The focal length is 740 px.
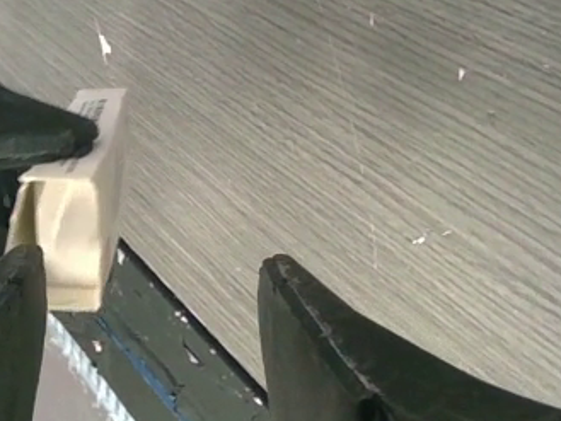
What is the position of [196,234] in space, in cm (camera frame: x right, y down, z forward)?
(-3.9, 1.1, 33.7)

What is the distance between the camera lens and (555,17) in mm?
193

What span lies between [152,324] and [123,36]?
15.3 cm

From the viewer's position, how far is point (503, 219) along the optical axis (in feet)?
0.725

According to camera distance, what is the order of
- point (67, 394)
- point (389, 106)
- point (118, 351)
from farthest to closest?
point (67, 394)
point (118, 351)
point (389, 106)

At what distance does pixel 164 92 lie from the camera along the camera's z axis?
327mm

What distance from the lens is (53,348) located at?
1.650 feet

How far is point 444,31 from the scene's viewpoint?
0.216 meters

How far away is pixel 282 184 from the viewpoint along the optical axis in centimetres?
28.5

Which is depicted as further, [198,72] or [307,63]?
[198,72]

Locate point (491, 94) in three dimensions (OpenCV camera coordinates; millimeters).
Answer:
(57, -32, 212)

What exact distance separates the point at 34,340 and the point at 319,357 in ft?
0.202

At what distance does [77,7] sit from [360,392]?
32.9 cm

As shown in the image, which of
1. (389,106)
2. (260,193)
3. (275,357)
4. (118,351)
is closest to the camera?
(275,357)

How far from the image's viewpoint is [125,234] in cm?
38.8

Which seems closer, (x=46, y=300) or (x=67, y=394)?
(x=46, y=300)

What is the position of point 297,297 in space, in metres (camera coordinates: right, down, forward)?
(0.002, 0.013, 0.114)

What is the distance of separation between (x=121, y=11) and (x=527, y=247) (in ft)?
0.687

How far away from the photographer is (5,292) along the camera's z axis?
110 millimetres

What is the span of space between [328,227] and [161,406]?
18.3 centimetres

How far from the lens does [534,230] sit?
0.215m

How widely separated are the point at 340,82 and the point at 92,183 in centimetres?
12.8
